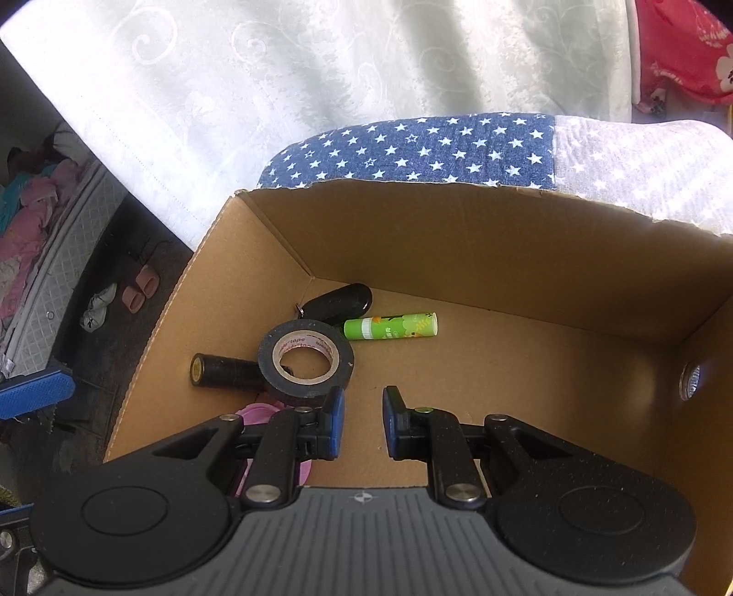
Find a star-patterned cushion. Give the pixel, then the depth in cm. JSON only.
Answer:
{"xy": [412, 146], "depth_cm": 32.6}

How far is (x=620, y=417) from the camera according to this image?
15.4 centimetres

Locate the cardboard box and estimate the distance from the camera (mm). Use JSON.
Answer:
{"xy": [458, 239], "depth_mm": 167}

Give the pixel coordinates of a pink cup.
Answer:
(260, 412)

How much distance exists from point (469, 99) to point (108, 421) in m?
1.72

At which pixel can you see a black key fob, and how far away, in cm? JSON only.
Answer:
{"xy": [341, 300], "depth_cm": 25.3}

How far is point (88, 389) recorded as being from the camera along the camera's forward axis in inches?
49.54

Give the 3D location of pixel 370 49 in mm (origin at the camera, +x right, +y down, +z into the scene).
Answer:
(11, -435, 446)

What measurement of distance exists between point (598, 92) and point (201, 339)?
1032mm

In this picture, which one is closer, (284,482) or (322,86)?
(284,482)

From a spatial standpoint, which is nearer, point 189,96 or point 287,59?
point 189,96

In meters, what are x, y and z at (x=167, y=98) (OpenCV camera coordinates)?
(-0.207, -0.226, 0.266)

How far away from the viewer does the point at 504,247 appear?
0.510 ft

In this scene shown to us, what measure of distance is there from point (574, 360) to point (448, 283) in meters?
0.10

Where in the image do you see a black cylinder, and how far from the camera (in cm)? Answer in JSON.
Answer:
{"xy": [225, 370], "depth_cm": 21.1}

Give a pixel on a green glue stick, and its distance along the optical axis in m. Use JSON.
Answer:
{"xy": [392, 327], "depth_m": 0.228}

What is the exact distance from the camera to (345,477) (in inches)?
8.16

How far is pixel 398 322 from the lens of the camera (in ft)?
0.74

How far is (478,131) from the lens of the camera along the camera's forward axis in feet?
0.99

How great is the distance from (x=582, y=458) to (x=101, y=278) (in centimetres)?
205.3

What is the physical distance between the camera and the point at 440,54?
0.59 m

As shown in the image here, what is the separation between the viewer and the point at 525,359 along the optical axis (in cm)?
19.5

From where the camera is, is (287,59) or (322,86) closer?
(287,59)
